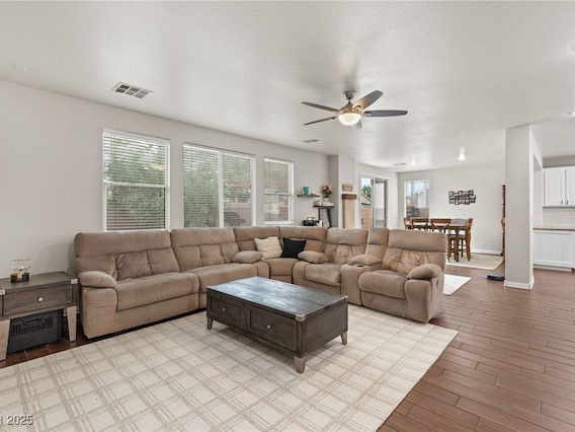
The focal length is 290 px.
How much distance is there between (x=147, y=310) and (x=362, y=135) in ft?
14.7

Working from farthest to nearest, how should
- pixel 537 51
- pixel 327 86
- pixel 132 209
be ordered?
pixel 132 209 → pixel 327 86 → pixel 537 51

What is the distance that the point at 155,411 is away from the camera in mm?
1969

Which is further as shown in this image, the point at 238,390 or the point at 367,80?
the point at 367,80

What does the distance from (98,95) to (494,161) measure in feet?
30.8

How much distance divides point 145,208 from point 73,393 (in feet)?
8.99

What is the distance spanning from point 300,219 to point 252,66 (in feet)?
14.0

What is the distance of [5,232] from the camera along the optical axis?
11.0 ft

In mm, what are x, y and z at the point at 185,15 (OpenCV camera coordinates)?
(-740, -1465, 2146)

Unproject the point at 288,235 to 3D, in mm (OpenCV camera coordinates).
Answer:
(22, 372, 5462)

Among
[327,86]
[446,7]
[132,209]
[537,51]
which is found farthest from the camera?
[132,209]

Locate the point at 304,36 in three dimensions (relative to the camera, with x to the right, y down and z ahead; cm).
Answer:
(14, -146, 234)

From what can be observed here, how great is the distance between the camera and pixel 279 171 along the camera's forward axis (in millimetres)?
6427

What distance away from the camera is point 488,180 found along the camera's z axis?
862 centimetres

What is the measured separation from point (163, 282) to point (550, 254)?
766 centimetres

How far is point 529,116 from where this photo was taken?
164 inches

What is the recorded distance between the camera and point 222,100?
12.5 feet

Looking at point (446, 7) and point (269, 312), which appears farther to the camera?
point (269, 312)

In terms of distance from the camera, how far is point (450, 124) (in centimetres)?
467

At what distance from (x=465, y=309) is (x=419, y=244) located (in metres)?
1.03

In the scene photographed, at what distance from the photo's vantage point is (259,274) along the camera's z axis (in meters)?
4.52

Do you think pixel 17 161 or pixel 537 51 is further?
pixel 17 161

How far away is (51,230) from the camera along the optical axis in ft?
11.9
